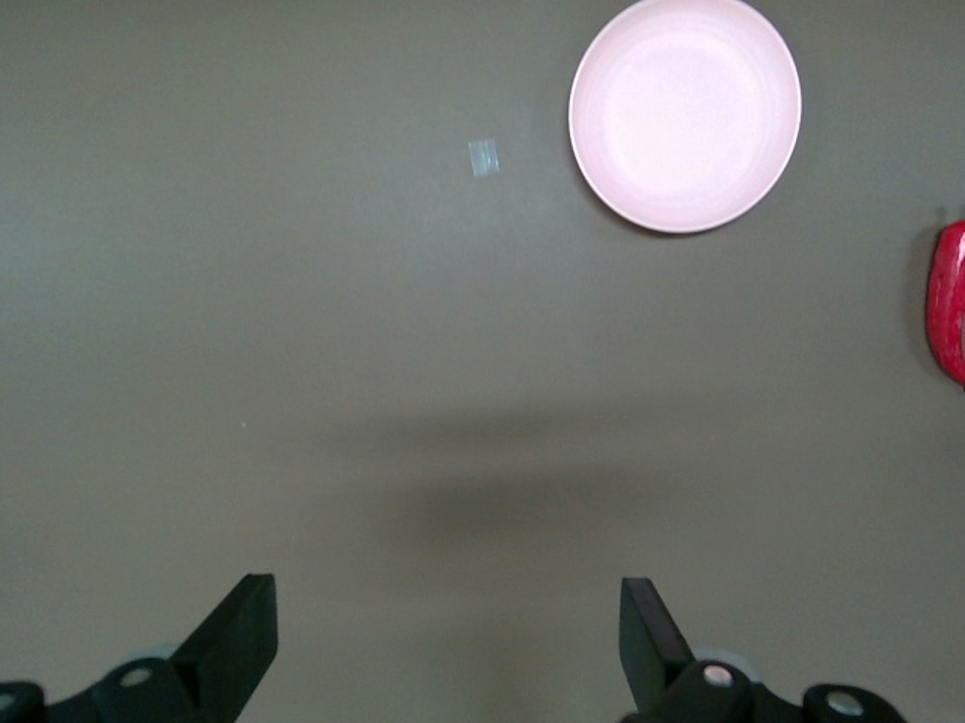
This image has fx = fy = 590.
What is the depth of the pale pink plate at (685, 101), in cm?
50.2
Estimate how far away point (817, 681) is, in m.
0.59
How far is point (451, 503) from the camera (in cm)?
57.9
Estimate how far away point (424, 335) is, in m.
0.56
